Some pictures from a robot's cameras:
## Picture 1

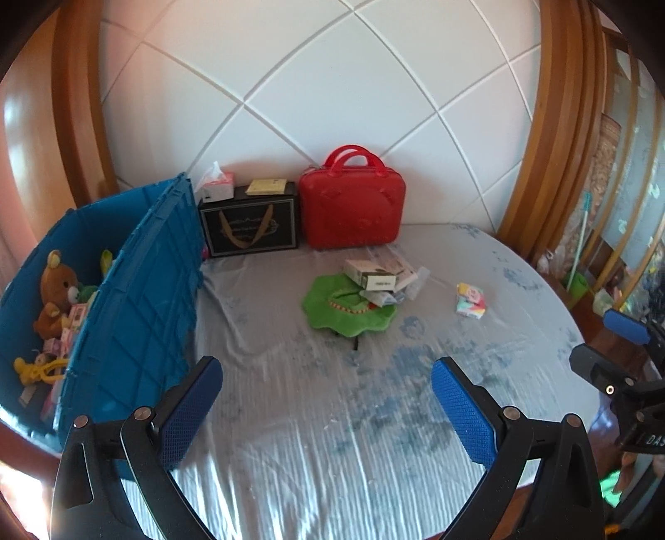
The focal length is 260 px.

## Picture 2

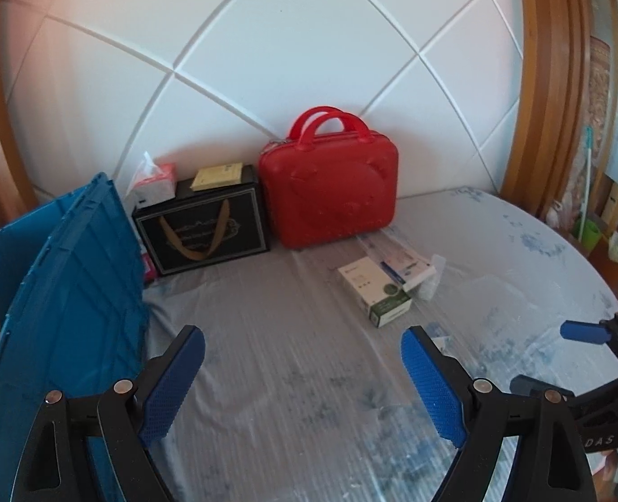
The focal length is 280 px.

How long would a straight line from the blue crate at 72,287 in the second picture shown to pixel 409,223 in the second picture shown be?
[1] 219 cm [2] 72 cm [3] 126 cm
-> [2] 72 cm
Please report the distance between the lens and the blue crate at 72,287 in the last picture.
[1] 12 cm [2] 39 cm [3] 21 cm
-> [3] 21 cm
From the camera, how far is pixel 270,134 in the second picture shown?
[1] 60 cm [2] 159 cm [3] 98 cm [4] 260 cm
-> [1] 60 cm
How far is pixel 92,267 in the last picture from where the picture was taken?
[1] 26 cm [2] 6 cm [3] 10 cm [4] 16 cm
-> [1] 26 cm
